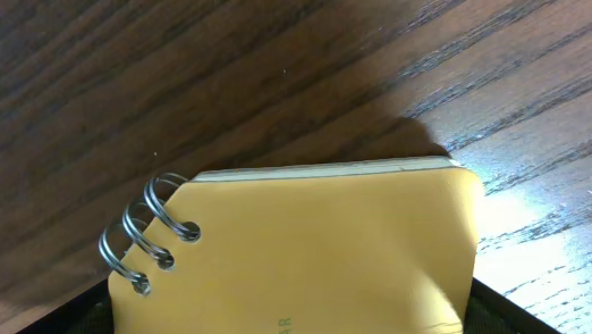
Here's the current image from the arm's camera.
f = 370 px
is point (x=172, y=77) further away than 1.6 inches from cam Yes.
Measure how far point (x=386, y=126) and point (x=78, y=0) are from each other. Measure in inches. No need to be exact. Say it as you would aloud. Three inches.
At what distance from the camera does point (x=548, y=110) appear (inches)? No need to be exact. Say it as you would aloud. Three inches.
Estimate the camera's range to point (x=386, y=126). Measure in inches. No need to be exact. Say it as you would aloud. Three inches.
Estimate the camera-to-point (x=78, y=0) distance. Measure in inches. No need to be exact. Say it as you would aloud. Three inches.
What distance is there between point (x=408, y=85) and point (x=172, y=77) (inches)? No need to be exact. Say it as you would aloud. Two inches.
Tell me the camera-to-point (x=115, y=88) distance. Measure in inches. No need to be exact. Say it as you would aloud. Three inches.
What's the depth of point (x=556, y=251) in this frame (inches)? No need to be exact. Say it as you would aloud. Four inches.
